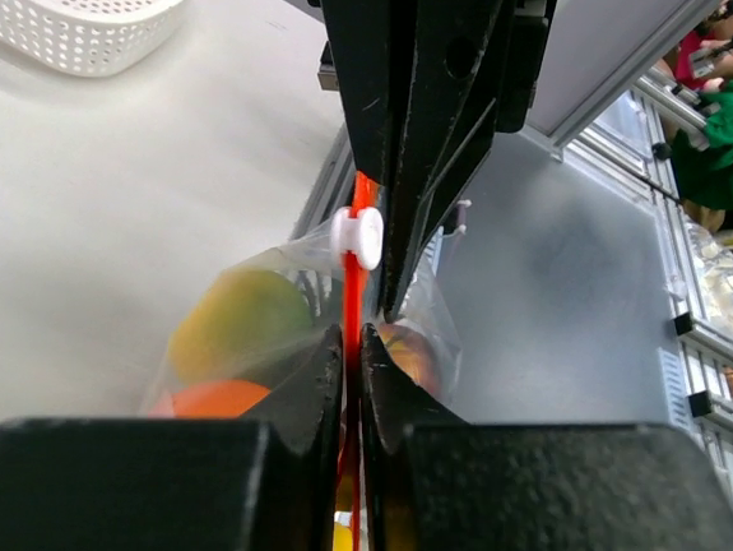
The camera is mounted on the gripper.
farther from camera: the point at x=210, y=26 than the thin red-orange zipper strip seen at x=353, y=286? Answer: yes
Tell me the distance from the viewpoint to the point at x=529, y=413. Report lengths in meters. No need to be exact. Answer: roughly 0.49 meters
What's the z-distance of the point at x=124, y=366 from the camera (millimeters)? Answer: roughly 345 millimeters
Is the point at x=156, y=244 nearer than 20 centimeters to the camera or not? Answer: no
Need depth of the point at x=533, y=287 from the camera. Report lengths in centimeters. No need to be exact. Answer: roughly 60 centimeters
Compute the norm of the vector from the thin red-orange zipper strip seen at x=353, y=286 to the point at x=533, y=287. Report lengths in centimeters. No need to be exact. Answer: roughly 50 centimeters
